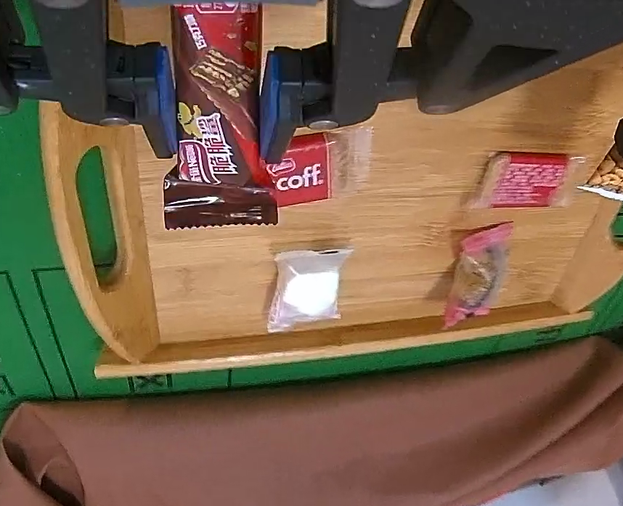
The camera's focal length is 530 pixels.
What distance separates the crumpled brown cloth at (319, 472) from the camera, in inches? Close to 17 in.
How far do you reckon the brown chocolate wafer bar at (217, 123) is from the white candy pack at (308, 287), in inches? About 7 in apart.
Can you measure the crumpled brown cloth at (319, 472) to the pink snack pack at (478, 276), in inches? My estimate is 9 in.
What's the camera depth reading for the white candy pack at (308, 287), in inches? Roughly 12 in from the viewpoint.
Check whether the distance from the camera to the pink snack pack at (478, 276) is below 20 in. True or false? true
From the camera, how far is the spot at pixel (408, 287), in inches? 13 in or so.
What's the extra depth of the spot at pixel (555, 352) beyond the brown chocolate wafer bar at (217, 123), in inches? That's about 13 in.
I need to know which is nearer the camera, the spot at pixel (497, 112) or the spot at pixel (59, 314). Going with the spot at pixel (497, 112).
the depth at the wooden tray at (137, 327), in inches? The wooden tray at (137, 327) sits about 12 in away.
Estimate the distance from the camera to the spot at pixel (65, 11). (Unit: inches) Somewhere near 2 in.
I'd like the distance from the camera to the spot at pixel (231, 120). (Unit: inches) Maybe 5 in.
